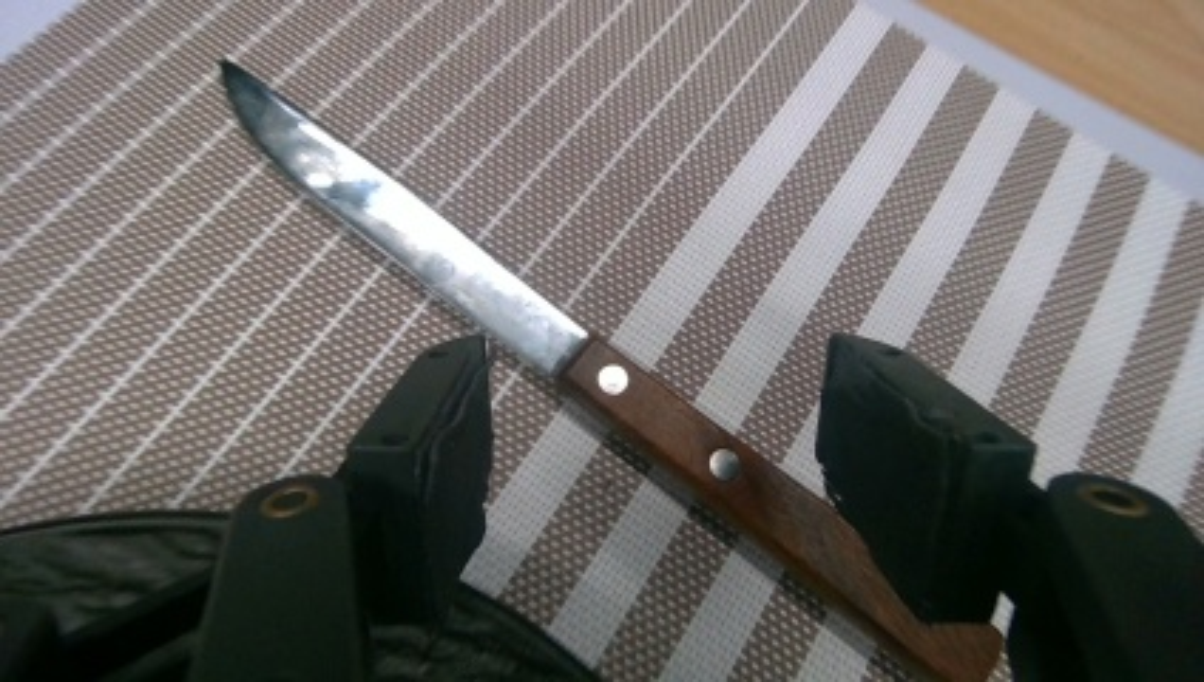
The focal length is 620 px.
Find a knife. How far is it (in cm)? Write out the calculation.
Pixel: (734, 478)
Edges: (580, 402), (618, 352)
Size in pixels = √((618 − 580)² + (402 − 352)²) = 63 px
Physical size ≈ 1.3 cm
Depth = focal length × physical size ÷ size in pixels = 620 × 1.3 ÷ 63 = 12.8 cm
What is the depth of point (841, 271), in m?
0.150
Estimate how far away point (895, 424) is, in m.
0.078
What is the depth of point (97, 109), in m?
0.143
